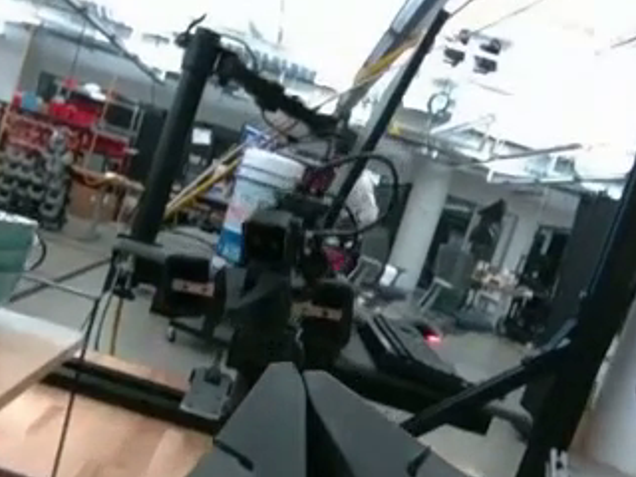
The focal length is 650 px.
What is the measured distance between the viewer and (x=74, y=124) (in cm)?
339.7

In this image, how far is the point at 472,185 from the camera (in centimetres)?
394.7

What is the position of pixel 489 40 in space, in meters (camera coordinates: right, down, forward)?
(0.921, -1.072, 3.704)

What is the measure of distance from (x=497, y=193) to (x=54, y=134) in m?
2.54

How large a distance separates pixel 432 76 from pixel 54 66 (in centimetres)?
212.9

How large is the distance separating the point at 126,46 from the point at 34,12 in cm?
52.0

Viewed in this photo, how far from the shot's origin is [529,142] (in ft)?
13.03

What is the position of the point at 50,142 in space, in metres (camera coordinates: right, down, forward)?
(-1.386, -0.499, 3.236)

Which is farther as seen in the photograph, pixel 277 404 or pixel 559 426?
pixel 559 426

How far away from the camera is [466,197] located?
3974 millimetres

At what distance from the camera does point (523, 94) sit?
3839mm

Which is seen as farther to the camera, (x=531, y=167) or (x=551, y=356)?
(x=531, y=167)

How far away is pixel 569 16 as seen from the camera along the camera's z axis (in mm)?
3672

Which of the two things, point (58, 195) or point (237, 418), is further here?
point (58, 195)

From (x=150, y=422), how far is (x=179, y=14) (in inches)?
126.51

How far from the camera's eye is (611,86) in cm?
379.4

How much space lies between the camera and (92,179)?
3340mm

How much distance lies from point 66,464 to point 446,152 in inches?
145.20

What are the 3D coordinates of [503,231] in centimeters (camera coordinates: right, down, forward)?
(110.2, -3.4, 402.3)

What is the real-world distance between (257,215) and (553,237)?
367.9 cm

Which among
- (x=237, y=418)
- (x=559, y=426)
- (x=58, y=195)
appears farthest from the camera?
(x=58, y=195)

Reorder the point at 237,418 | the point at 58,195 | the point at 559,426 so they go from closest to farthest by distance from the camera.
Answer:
the point at 237,418 → the point at 559,426 → the point at 58,195

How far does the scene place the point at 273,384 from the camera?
0.315 feet
